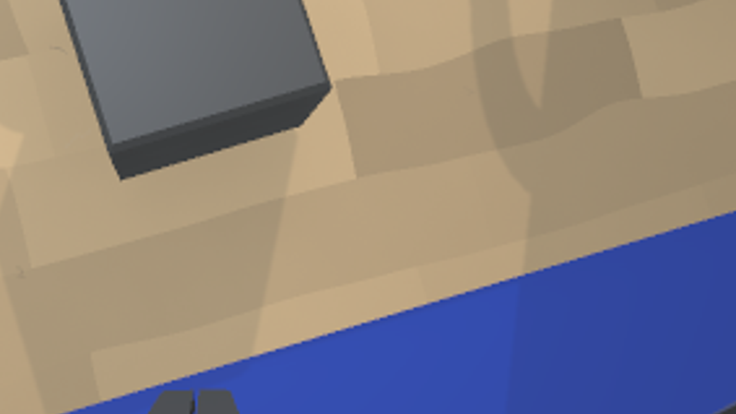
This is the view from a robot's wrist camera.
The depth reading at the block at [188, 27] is 12.5 centimetres.
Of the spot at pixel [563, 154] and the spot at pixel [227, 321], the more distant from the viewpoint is the spot at pixel [563, 154].
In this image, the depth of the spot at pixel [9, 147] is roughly 14.0 centimetres.
